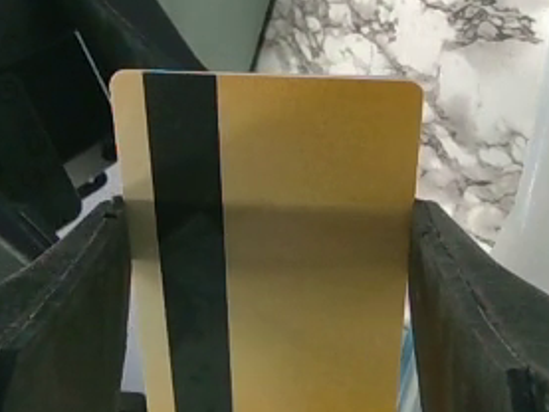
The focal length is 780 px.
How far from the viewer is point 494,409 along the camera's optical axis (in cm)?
7.0

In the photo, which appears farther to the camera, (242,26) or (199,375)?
(242,26)

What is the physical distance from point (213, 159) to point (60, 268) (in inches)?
1.52

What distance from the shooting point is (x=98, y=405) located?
0.356ft

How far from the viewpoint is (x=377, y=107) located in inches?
5.18

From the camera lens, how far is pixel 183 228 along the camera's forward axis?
14.9cm

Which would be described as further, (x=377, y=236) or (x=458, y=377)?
(x=377, y=236)

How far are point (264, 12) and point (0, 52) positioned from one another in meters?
0.412

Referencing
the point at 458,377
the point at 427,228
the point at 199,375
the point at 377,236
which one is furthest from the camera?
the point at 199,375

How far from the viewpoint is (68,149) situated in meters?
0.245

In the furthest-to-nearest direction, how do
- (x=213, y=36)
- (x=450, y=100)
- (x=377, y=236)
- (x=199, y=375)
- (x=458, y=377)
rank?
1. (x=213, y=36)
2. (x=450, y=100)
3. (x=199, y=375)
4. (x=377, y=236)
5. (x=458, y=377)

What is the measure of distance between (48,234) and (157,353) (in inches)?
1.56

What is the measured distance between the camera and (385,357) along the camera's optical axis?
0.162m

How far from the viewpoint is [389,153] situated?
0.446ft

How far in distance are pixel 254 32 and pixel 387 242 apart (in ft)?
1.652

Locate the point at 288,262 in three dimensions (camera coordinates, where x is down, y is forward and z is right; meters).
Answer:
(0.010, 0.151, 0.003)

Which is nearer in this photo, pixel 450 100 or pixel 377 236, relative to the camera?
pixel 377 236

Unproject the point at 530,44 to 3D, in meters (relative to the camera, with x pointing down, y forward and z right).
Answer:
(-0.070, 0.328, 0.111)

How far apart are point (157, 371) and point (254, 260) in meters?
0.036

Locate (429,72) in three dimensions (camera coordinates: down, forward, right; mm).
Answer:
(-71, 406, 82)

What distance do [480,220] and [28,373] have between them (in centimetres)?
32.1

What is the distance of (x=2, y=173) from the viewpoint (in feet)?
0.747

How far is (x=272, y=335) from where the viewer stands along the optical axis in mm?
161
